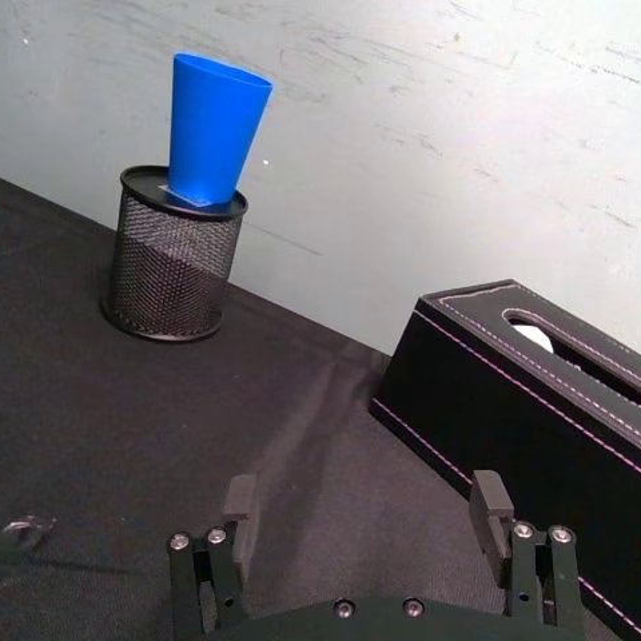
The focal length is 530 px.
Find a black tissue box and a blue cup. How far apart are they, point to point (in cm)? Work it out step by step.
Black tissue box: pixel (608, 448), depth ≈ 25.5 cm
Blue cup: pixel (218, 99), depth ≈ 31.0 cm
Offset across the image ≈ 28.0 cm
Depth offset = 31.0 - 25.5 = 5.5 cm
Distance = √(offset across the image² + depth offset²) = √(28.0² + 5.5²) = 28.5 cm
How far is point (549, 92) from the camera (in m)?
0.550
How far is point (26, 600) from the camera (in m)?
0.195
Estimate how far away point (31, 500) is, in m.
0.230
